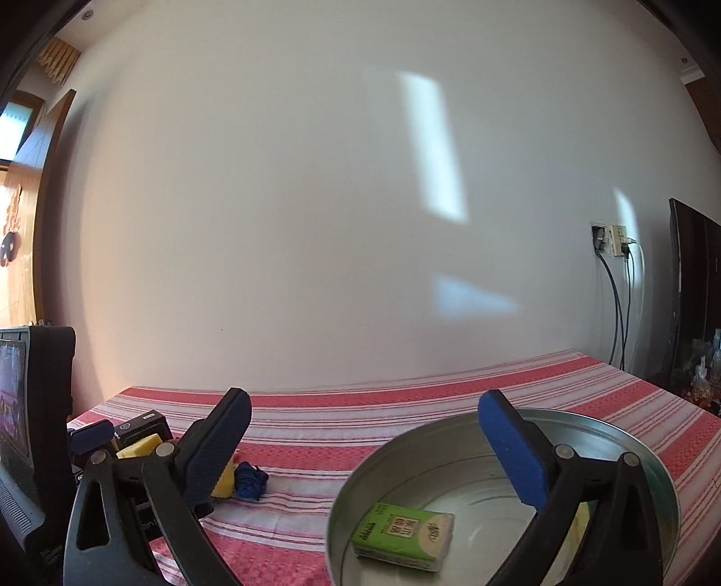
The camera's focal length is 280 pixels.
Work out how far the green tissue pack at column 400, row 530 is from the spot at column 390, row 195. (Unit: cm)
Somewhere around 51.1 cm.
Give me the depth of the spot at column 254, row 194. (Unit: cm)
I'd say 49.4 cm.
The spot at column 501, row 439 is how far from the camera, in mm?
It's about 83 mm away.
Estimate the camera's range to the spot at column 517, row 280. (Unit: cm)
The depth is 52.1 cm.
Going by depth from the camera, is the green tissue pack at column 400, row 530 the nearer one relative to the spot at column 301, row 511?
yep
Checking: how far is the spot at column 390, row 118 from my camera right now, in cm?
47.3 cm from the camera.
